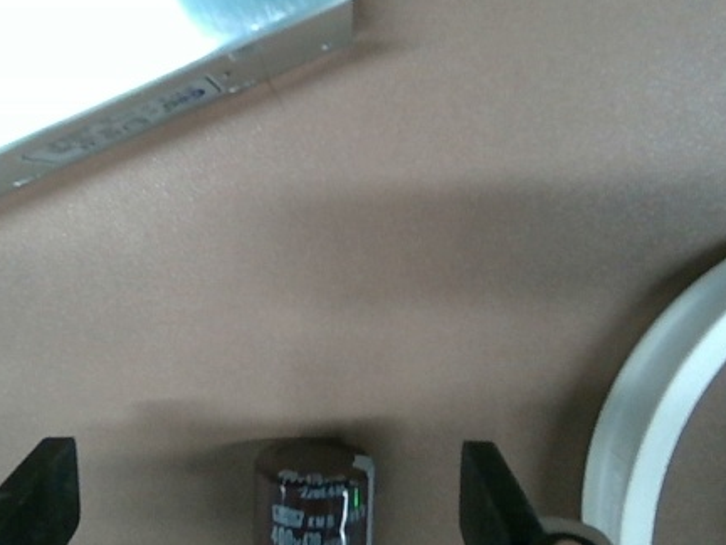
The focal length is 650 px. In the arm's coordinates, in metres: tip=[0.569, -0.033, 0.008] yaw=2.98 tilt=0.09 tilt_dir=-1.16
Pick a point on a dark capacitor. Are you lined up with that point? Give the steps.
Dark capacitor: pixel (313, 534)
Spot straight below the gripper: (268, 475)
Offset right in the image: about 0.012 m
Offset up in the image: about -0.007 m
Image right, in the arm's axes = (cos(yaw), sin(yaw)) = (cos(2.98), sin(2.98)) = (-0.987, 0.161)
Image up, in the arm's axes = (-sin(yaw), cos(yaw)) = (-0.161, -0.987)
Move = offset right * image right + offset up * image up = 0.012 * (-0.987, 0.161) + (-0.007) * (-0.161, -0.987) = (-0.011, 0.009) m
Goal = tip + move = (0.569, -0.033) + (-0.011, 0.009) = (0.558, -0.024) m
Distance to move = sqrt((-0.011)^2 + 0.009^2) = 0.014 m
Lined up (within 0.02 m)? 0.014 < 0.02, so yes
